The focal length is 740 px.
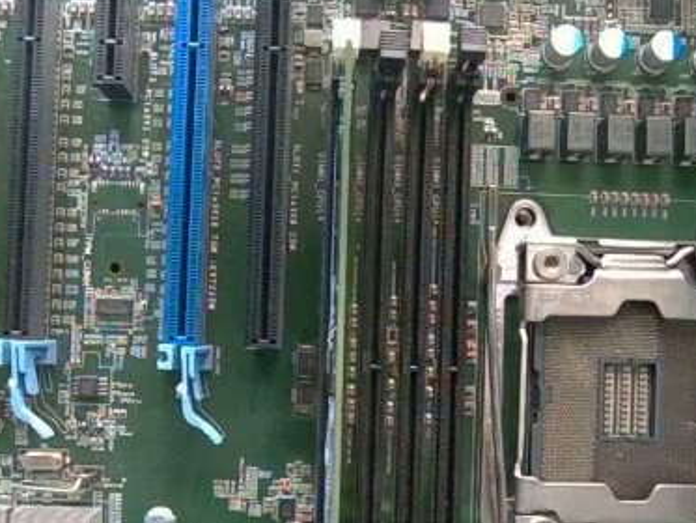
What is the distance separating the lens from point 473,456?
19.0 centimetres

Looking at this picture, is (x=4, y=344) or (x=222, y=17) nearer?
(x=4, y=344)

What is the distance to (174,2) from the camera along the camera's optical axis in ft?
0.67

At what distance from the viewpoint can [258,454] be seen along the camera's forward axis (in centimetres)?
18.9

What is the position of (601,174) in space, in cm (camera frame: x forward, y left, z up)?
(20.3, -6.9, 2.3)

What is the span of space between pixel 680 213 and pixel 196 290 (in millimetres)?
131

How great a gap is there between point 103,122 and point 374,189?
74 millimetres

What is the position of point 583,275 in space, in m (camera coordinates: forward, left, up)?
(0.195, -0.062, -0.004)

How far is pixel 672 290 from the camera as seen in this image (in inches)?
7.55

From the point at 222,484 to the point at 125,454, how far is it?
2.7 centimetres

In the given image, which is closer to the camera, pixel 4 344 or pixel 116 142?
pixel 4 344

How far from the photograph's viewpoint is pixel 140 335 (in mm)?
192

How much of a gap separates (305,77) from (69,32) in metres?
0.06

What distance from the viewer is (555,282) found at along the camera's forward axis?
0.638 feet

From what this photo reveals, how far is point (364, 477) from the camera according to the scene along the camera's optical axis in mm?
186

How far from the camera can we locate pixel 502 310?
0.20 meters

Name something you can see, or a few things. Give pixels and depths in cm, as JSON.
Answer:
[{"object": "ram", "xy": [331, 310], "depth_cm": 17.8}, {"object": "socket", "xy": [627, 376], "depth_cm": 19.4}]
